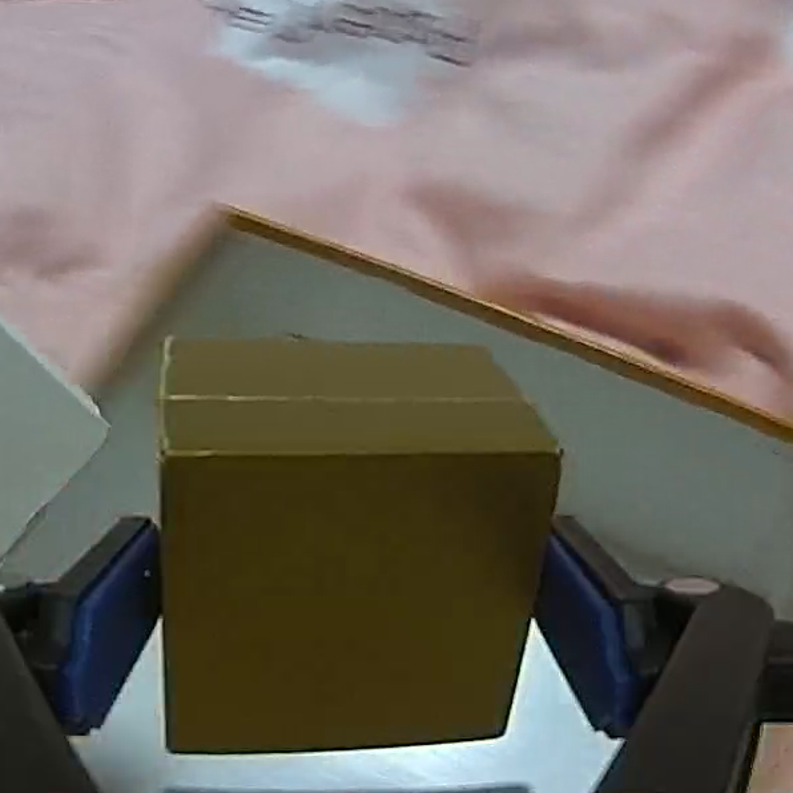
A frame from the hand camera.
<question>How wide is the brown box where the fingers would close on it? [cm]</question>
<answer>~4.5 cm.</answer>
<question>Measure how far the brown box at (355, 551) and the pink bed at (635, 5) are from each other. [cm]</question>
<answer>~38.3 cm.</answer>
<question>The pink bed or the brown box: which one is nearer the camera?</question>
<answer>The brown box.</answer>
